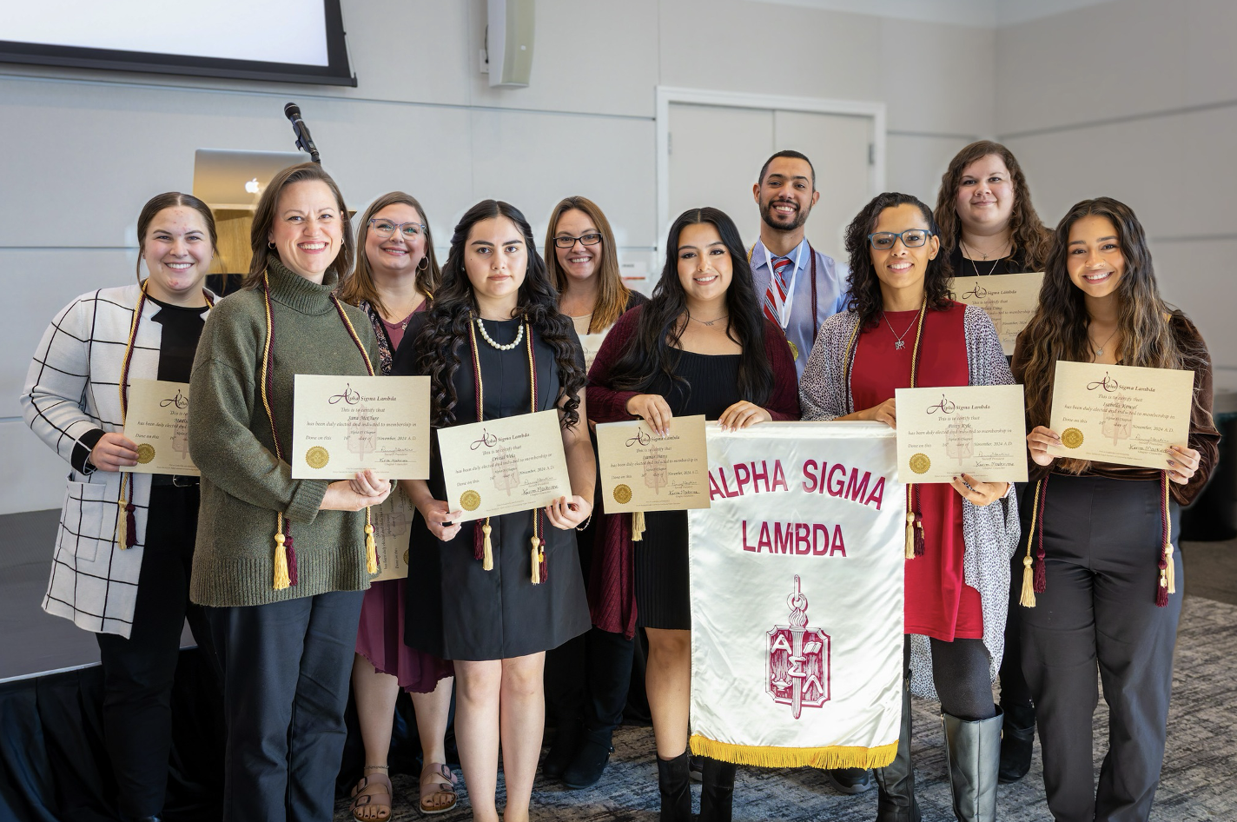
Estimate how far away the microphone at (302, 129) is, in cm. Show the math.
Opposite edges: (288, 102), (314, 163)
True size parallel to the image plane ≈ 24.4 cm
Size in the image = √((314 - 288)² + (163 - 102)²) = 66 px
Focal length ≈ 910 px
Distance from the camera = focal length · true size / size in the image = 910 · 24.4 / 66 = 336.4 cm
